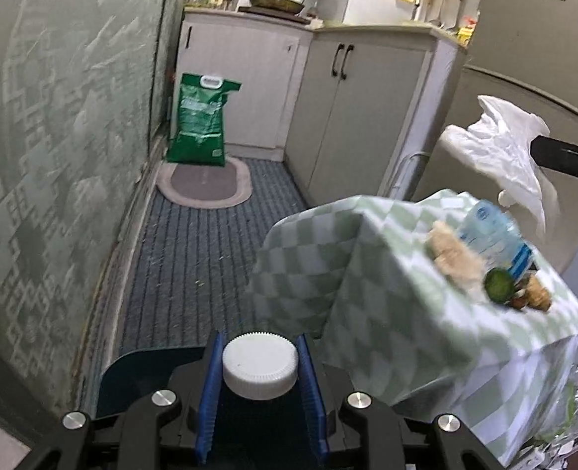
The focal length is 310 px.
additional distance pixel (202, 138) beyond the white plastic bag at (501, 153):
44.8 inches.
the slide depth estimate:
Not found.
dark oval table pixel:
Not in this picture.
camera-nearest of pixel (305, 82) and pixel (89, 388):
Pixel (89, 388).
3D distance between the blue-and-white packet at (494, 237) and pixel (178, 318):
24.7 inches.
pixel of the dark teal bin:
(143, 382)
